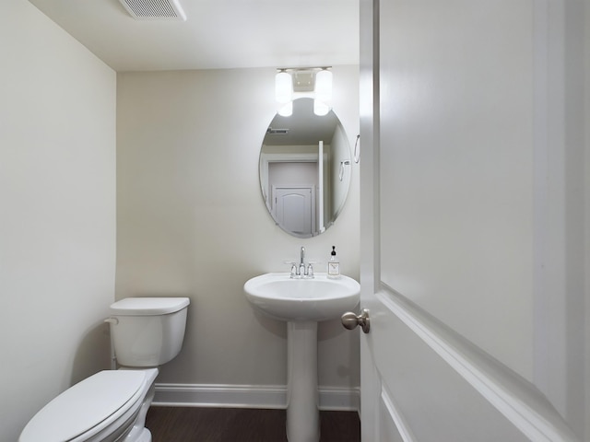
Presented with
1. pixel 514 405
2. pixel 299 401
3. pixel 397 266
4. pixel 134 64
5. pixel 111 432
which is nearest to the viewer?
pixel 514 405

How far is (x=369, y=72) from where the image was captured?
0.63 meters

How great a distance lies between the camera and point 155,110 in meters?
1.65

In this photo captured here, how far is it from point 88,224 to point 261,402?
58.7 inches

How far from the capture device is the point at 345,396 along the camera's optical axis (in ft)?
5.17

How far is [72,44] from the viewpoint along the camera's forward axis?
1359mm

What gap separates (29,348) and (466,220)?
1.72 metres

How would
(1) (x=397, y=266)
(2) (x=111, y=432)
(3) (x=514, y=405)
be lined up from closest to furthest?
(3) (x=514, y=405) → (1) (x=397, y=266) → (2) (x=111, y=432)

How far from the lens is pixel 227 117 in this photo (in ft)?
5.37

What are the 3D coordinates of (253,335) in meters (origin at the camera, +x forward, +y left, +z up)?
(1.62, 0.27, -0.73)

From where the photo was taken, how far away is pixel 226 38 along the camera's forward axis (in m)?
1.37

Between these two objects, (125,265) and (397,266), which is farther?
(125,265)

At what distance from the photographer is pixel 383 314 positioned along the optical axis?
1.81 ft

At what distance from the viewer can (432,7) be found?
35 centimetres

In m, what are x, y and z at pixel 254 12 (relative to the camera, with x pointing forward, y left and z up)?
(1.20, 0.19, 0.98)

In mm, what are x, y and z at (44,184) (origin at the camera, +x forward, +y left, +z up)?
(1209, 1192, 173)

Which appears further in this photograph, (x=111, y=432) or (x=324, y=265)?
(x=324, y=265)

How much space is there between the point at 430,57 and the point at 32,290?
1685mm

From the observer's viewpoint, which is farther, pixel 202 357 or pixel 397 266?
pixel 202 357

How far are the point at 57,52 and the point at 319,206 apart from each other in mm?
1589

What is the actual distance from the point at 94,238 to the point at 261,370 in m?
1.29

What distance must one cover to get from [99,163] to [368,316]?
5.67 feet

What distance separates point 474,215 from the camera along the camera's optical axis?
11.1 inches
